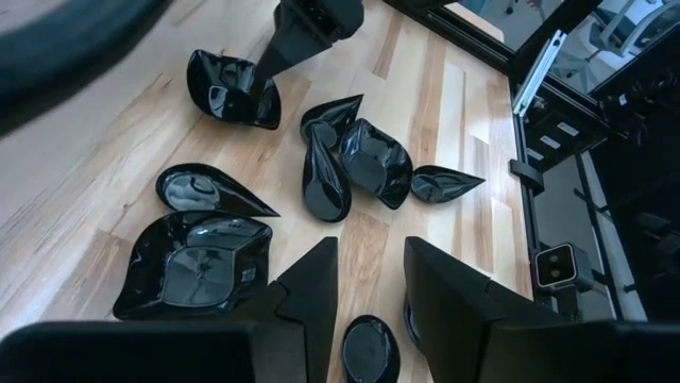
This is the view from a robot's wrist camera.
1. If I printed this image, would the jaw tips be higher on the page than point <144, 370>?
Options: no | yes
yes
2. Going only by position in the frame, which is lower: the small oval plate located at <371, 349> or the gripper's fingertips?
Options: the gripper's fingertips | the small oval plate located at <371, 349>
the small oval plate located at <371, 349>
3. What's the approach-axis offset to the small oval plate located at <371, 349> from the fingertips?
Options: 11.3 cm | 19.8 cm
11.3 cm
